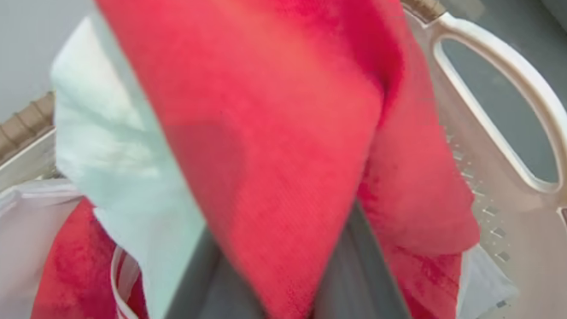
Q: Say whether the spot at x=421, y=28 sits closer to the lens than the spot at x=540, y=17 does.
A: yep
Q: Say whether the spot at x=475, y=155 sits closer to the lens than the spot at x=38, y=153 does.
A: nope
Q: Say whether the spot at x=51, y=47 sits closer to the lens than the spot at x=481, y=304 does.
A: nope
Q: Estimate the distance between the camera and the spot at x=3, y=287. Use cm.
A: roughly 18.5 cm
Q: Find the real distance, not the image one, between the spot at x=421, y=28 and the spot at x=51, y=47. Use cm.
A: roughly 26.2 cm
